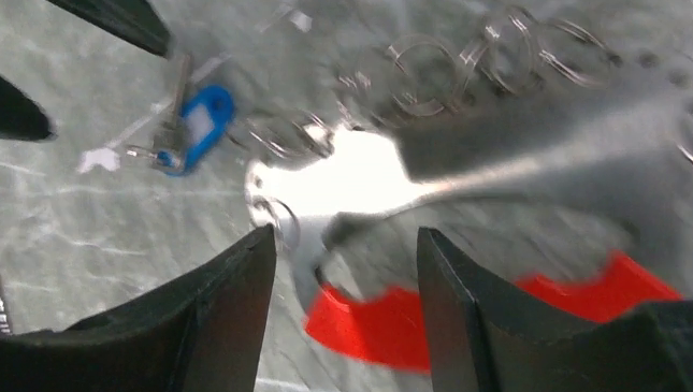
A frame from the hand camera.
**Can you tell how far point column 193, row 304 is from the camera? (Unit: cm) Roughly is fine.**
9

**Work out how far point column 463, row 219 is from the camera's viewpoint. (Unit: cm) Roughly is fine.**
15

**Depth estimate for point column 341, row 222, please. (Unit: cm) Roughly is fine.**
17

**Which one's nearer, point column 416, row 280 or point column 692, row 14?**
point column 692, row 14

